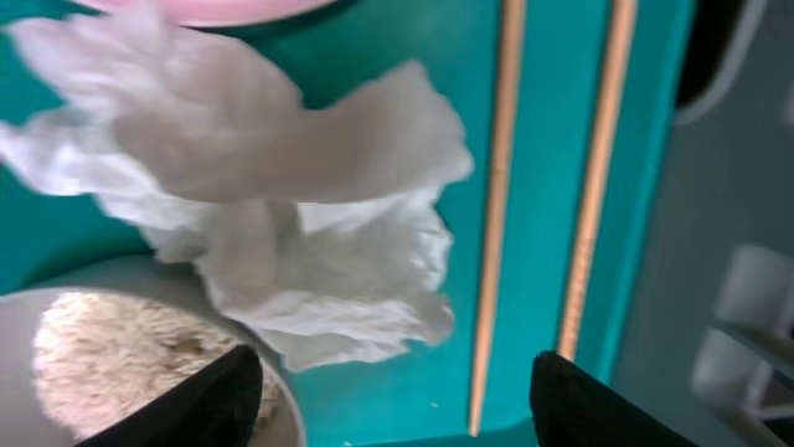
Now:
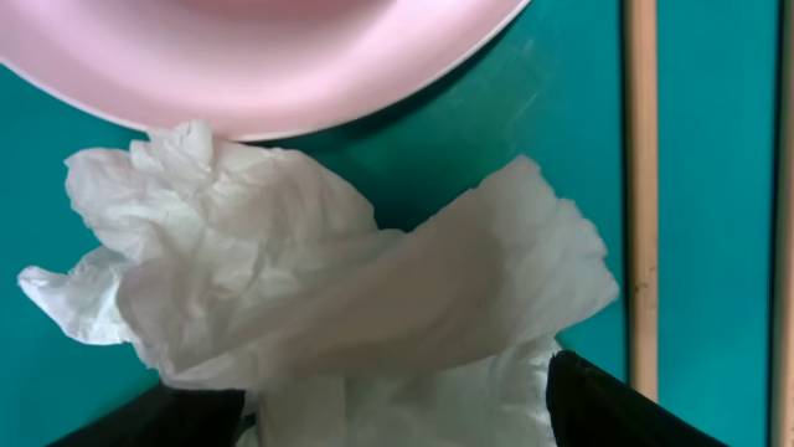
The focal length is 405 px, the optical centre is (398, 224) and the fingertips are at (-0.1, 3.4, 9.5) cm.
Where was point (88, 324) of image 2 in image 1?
[47, 177]
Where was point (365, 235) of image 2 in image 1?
[294, 110]
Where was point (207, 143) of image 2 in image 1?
[158, 25]
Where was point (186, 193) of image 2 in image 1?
[146, 65]
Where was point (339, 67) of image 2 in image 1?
out of view
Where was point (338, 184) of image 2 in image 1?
[272, 69]
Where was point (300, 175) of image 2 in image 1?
[241, 59]
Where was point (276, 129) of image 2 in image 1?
[212, 19]
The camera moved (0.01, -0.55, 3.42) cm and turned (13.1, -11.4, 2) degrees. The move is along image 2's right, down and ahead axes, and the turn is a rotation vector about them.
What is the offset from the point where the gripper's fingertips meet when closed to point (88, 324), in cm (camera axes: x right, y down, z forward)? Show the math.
In image 1: (47, 177)
Lens distortion: small
Corrected for the turn = (47, 177) rotated by (-13.1, 11.4, -2) degrees = (168, 280)
Parallax in x = 168 - 88 = 80 px
Pixels from centre = 168 - 398 = -230 px
Depth = (focal length * move right - pixels from centre * move ahead) / parallax = (405 * 0.01 - (-230) * 3.42) / 80 = (4.05 - (-786.6)) / 80 = 790.65 / 80 = 9.9 cm
Right of the camera = (x - centre x) * depth / focal length = (88 - 398) * 9.9 / 405 = -7.6 cm
Down from the camera = (y - centre y) * depth / focal length = (324 - 224) * 9.9 / 405 = 2.4 cm
From the fingertips = (right, down, depth) - fingertips = (-7.6, 2.4, 9.9) - (-0.1, 3.4, 9.5) = (-7.5, -1.0, 0.4) cm
Between the fingers? no
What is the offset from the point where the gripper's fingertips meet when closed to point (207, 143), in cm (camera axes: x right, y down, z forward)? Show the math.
In image 1: (158, 25)
Lens distortion: small
Corrected for the turn = (158, 25) rotated by (-13.1, 11.4, -2) degrees = (265, 148)
Parallax in x = 265 - 207 = 58 px
Pixels from centre = 265 - 398 = -133 px
Depth = (focal length * move right - pixels from centre * move ahead) / parallax = (405 * 0.01 - (-133) * 3.42) / 58 = (4.05 - (-454.86)) / 58 = 458.91 / 58 = 7.9 cm
Right of the camera = (x - centre x) * depth / focal length = (207 - 398) * 7.9 / 405 = -3.7 cm
Down from the camera = (y - centre y) * depth / focal length = (143 - 224) * 7.9 / 405 = -1.6 cm
From the fingertips = (right, down, depth) - fingertips = (-3.7, -1.6, 7.9) - (-0.1, 3.4, 9.5) = (-3.6, -5.0, -1.6) cm
Between the fingers? no
